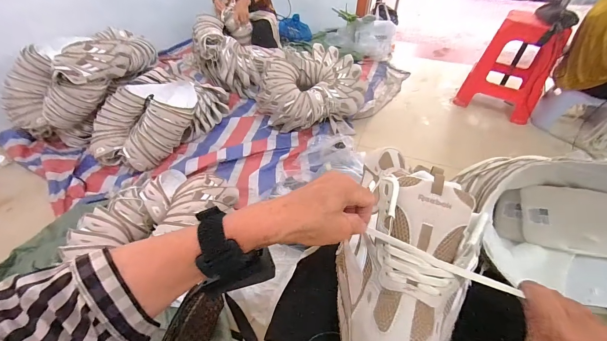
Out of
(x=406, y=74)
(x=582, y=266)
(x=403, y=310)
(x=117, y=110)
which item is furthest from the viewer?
(x=406, y=74)

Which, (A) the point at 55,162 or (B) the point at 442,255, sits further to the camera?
(A) the point at 55,162

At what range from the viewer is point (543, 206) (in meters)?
0.368

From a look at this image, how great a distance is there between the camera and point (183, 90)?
135.4cm

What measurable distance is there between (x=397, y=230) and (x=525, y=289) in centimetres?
13.3

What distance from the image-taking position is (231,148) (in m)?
1.317

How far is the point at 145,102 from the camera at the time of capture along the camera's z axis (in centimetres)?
123.6

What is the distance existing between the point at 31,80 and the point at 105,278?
1.562 m

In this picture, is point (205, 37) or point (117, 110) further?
point (205, 37)

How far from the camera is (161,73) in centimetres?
155.3

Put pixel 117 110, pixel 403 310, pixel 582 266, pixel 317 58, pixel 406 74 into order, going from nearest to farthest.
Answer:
pixel 403 310 → pixel 582 266 → pixel 117 110 → pixel 317 58 → pixel 406 74

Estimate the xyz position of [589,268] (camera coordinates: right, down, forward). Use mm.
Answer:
(350, 119, 332)

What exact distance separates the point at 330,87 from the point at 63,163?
1332 millimetres

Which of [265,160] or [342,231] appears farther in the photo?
[265,160]

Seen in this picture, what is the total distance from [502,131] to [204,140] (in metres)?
1.834

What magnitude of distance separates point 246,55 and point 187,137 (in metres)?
0.616

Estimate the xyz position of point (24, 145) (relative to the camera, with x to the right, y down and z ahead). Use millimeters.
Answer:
(-1400, -126, 1362)

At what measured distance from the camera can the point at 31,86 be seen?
123.1 cm

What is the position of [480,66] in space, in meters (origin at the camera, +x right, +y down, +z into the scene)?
(1.090, -0.641, 1.668)

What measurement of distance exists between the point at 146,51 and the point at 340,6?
1691 millimetres

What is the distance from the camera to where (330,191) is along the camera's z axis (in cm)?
24.6

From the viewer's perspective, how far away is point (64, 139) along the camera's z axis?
1.341 metres

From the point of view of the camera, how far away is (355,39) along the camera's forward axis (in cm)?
231.8
